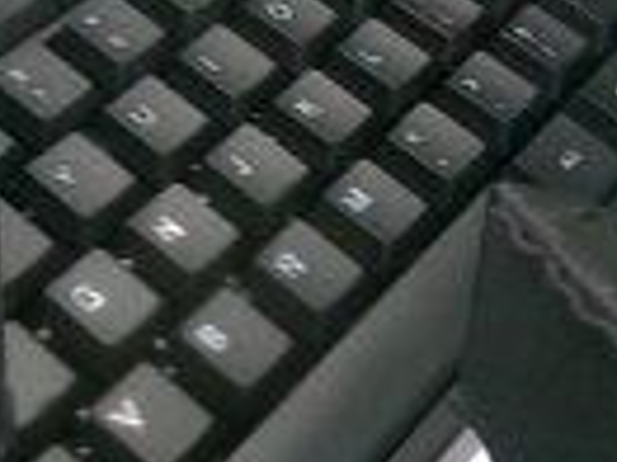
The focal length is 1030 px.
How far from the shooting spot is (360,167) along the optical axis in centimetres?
18.2

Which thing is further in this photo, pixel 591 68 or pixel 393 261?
pixel 591 68

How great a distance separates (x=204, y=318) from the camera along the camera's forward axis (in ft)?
0.516

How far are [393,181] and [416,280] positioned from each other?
0.020 meters

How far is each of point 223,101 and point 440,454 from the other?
0.236 ft

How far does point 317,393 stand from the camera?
15.6cm

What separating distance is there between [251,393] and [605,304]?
0.236ft

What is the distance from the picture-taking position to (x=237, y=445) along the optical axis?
0.152 m

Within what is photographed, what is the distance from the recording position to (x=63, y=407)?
146 millimetres

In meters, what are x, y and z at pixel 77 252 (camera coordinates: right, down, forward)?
(-0.038, 0.003, 0.163)

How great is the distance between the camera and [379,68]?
7.73 inches

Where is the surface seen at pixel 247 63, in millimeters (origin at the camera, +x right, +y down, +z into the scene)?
(-12, -30, 190)

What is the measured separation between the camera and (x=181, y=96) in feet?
0.619

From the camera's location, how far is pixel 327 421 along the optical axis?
0.505ft

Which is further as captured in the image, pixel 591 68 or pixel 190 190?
pixel 591 68

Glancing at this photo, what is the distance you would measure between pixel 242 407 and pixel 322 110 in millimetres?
60

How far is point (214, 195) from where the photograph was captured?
0.575 ft

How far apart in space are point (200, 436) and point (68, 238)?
41 millimetres

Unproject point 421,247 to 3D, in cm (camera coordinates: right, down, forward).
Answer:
(1.9, 0.3, 18.3)
